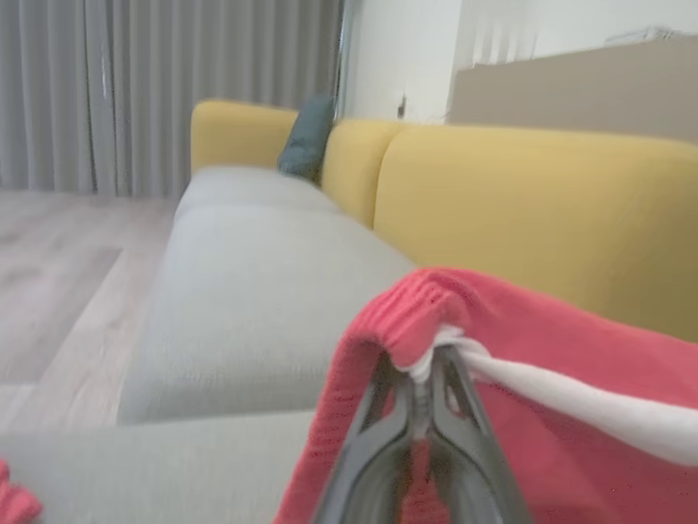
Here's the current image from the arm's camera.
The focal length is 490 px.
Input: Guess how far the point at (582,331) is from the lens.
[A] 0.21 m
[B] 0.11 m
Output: B
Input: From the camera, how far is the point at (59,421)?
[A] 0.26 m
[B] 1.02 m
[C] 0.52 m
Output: B
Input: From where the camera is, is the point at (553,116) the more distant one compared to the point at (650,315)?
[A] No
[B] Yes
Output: B
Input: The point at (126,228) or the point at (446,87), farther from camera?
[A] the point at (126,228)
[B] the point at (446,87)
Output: A
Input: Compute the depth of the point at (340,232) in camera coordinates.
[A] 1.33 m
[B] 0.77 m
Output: A
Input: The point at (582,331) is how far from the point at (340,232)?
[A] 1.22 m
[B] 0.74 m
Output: A
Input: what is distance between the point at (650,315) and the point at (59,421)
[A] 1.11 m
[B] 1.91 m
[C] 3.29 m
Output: A
